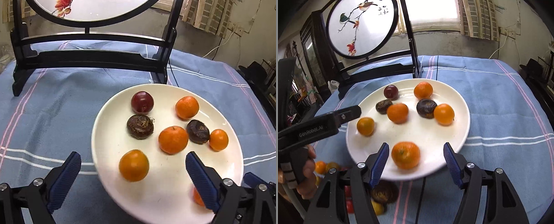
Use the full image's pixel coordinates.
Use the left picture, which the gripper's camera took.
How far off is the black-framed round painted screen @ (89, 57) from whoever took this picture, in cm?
28.0 cm
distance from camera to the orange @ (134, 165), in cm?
15.2 cm
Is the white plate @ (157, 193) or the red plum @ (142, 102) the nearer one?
the white plate
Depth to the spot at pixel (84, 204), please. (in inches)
5.4 in
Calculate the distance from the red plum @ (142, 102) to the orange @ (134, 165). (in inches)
4.3 in
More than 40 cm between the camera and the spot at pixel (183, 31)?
yes
